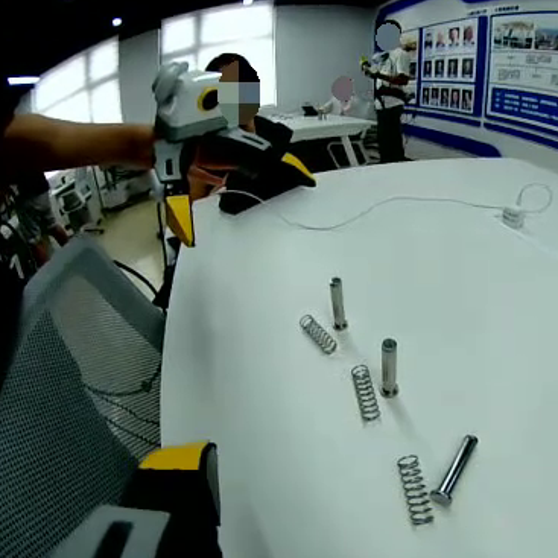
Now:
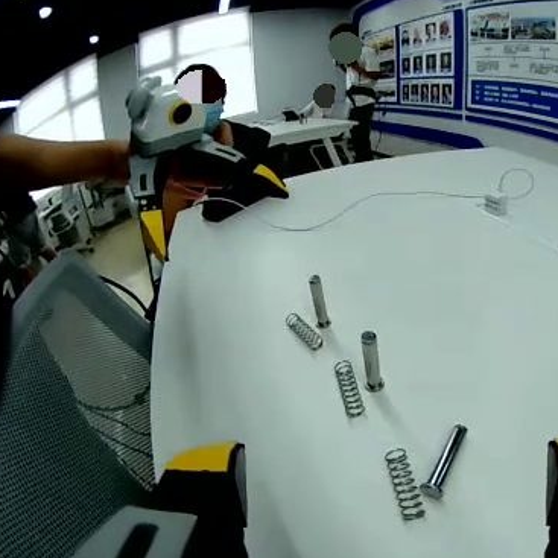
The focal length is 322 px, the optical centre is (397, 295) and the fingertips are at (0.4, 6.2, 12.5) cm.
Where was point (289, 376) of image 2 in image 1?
[301, 377]
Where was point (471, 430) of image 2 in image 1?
[481, 440]
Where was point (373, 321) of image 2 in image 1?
[389, 327]
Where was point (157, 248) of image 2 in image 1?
[183, 233]
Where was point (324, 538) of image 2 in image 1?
[334, 540]
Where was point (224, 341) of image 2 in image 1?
[238, 337]
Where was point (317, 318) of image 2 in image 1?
[334, 320]
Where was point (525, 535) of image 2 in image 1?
[528, 545]
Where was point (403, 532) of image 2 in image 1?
[412, 537]
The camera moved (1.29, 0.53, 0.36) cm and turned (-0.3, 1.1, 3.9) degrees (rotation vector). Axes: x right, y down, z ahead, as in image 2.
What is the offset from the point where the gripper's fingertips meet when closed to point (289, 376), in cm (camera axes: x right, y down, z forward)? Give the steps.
Same point in image 1: (301, 377)
Lens distortion: too large to triangulate
Depth ≈ 27.4 cm
Right of the camera ≈ -9.8 cm
Down from the camera ≈ 7.3 cm
Offset = (right, down, depth) − fingertips = (-9.8, 7.3, 27.4) − (0.4, 6.2, 12.5) = (-10.2, 1.1, 14.9) cm
Is that point where the fingertips would close? no
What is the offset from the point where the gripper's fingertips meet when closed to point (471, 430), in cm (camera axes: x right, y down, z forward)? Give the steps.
Same point in image 1: (481, 440)
Lens distortion: too large to triangulate
Depth ≈ 22.8 cm
Right of the camera ≈ 5.7 cm
Down from the camera ≈ 10.4 cm
Offset = (right, down, depth) − fingertips = (5.7, 10.4, 22.8) − (0.4, 6.2, 12.5) = (5.3, 4.2, 10.3) cm
Is that point where the fingertips would close? no
